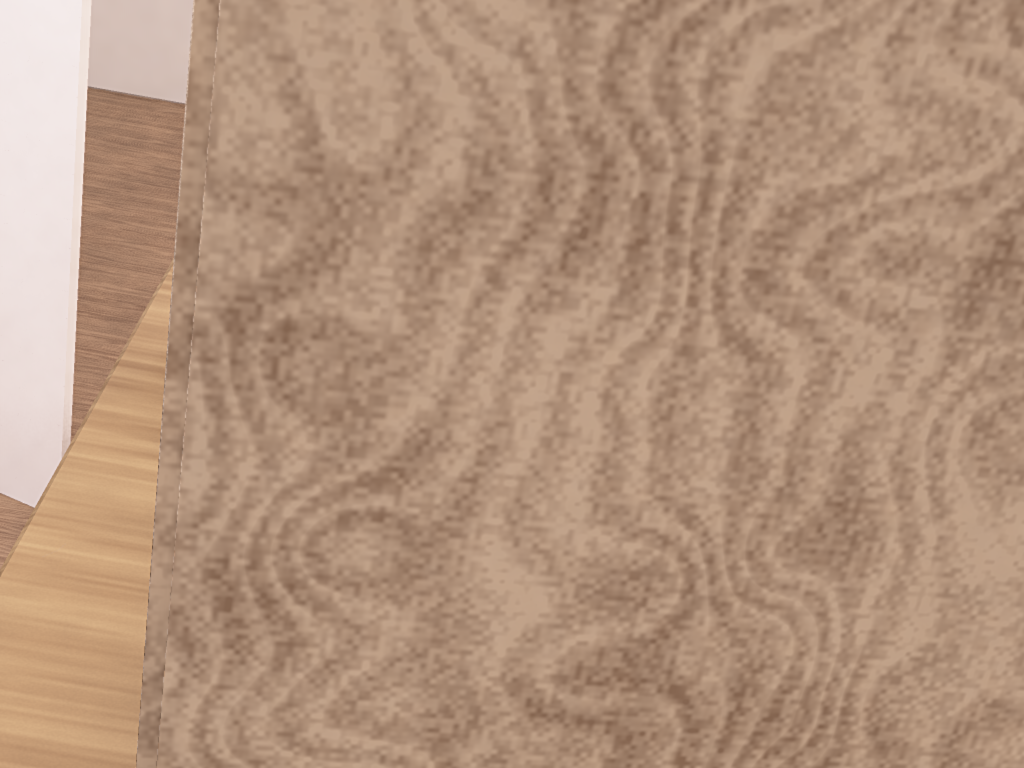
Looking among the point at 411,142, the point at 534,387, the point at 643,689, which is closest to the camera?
the point at 411,142

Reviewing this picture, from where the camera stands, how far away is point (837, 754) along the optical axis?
1.109 feet

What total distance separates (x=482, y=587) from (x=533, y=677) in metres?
0.022

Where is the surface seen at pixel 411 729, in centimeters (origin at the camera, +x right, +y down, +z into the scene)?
(-1.8, 6.1, 32.2)

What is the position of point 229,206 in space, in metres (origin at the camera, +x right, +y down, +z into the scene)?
(-0.041, -0.026, 0.267)

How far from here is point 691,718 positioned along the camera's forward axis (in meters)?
0.329

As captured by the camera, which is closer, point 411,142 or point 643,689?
point 411,142

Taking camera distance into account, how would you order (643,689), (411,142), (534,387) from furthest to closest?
(643,689) → (534,387) → (411,142)

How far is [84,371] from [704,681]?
1.900 meters

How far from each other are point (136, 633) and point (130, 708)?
1.30 inches

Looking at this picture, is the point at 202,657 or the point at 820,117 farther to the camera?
the point at 202,657

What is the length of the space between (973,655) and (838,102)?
0.374ft

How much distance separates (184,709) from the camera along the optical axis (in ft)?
1.028

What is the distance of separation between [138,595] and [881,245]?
31.8 centimetres

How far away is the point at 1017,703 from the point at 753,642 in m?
0.055

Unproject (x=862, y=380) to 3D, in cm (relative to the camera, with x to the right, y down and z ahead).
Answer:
(5.7, -0.1, 29.7)

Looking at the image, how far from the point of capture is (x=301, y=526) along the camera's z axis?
29.7 cm

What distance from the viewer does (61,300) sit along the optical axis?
1760mm

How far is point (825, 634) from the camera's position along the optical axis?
323 mm

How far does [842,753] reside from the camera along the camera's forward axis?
0.338 metres

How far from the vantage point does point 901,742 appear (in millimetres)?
339

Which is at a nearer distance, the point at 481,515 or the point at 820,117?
the point at 820,117

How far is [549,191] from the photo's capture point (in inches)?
10.72
